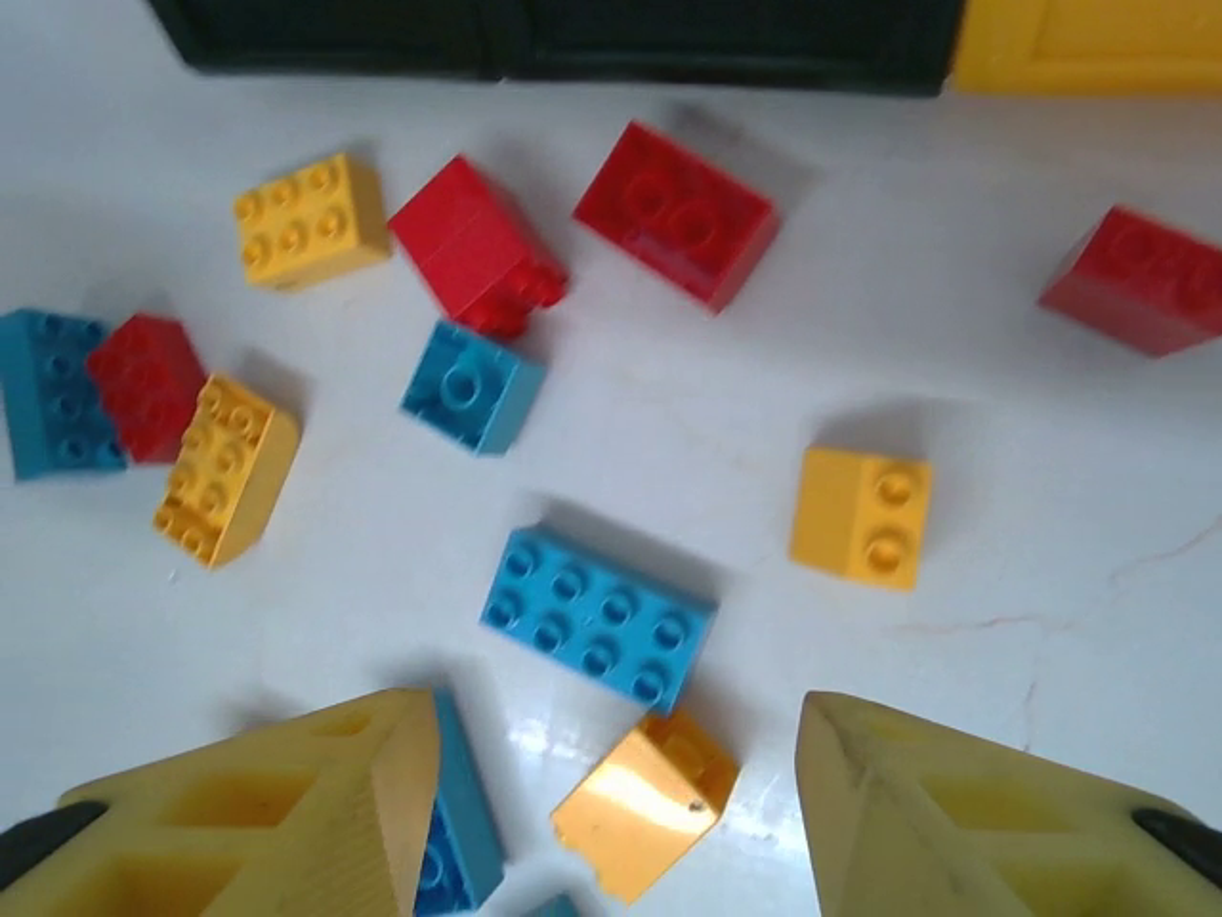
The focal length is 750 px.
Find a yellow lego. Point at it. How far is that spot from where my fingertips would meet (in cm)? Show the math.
Where the fingertips would meet: at (618, 726), depth ≈ 9.4 cm
Yellow lego: at (655, 793), depth ≈ 19.7 cm
Ahead = object depth − fingertip depth = 19.7 − 9.4 = 10.3 cm
Right of the fingertips ≈ 1.1 cm
Down from the fingertips ≈ 5.5 cm
Total distance = √(ahead² + right² + down²) = √(10.3² + 1.1² + 5.5²) = 11.7 cm
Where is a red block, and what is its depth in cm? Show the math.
Position in the image: (146, 371)
Edges: (123, 324), (179, 442)
Span in pixels = √((179 − 123)² + (442 − 324)²) = 131 px
Physical span ≈ 4.8 cm
Distance = focal length × physical span / span in pixels = 750 × 4.8 / 131 = 27.5 cm
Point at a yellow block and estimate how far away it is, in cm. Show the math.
Position in the image: (312, 224)
Edges: (242, 247), (381, 200)
Span in pixels = √((381 − 242)² + (247 − 200)²) = 147 px
Physical span ≈ 4.9 cm
Distance = focal length × physical span / span in pixels = 750 × 4.9 / 147 = 25.0 cm
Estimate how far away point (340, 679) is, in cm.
26.8
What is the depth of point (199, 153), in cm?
29.0
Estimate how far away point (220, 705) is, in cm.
28.6
